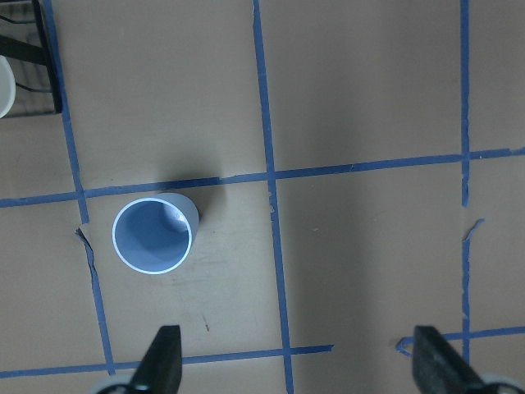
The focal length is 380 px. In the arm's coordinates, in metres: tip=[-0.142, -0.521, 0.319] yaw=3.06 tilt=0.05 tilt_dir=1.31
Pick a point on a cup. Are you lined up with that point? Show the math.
Cup: at (153, 233)
Where the gripper would land: (276, 203)
Offset right in the picture ≈ -0.151 m
Offset up in the picture ≈ -0.030 m
Picture right, in the arm's axes = (cos(yaw), sin(yaw)) = (cos(3.06), sin(3.06)) = (-0.997, 0.082)
Picture up, in the arm's axes = (-sin(yaw), cos(yaw)) = (-0.082, -0.997)
Move = offset right × picture right + offset up × picture up = -0.151 × (-0.997, 0.082) + (-0.030) × (-0.082, -0.997) = (0.153, 0.018) m
Goal = tip + move = (-0.142, -0.521) + (0.153, 0.018) = (0.011, -0.503) m
Length of the move = √(0.153² + 0.018²) = 0.154 m
Lined up (within 0.02 m)? 0.154 ≥ 0.02, so no
